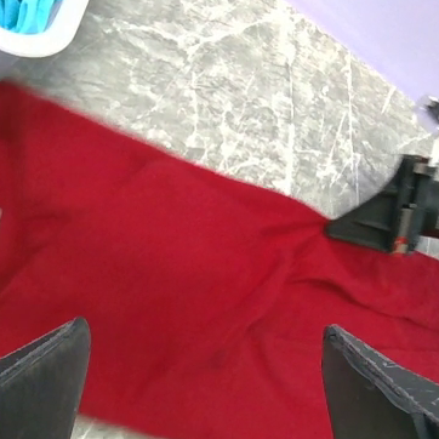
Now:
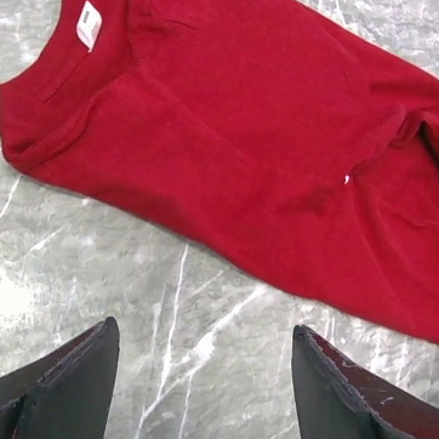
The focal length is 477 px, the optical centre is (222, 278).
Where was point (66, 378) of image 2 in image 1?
on the gripper
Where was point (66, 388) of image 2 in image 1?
on the gripper
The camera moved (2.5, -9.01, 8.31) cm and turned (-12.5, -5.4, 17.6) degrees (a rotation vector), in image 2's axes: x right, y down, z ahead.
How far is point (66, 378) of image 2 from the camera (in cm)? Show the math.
Same point in image 1: it moves with the camera, so can't triangulate
Estimated depth: about 10.1 cm
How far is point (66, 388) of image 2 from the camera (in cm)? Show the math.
Same point in image 1: it moves with the camera, so can't triangulate
Estimated depth: about 10.1 cm
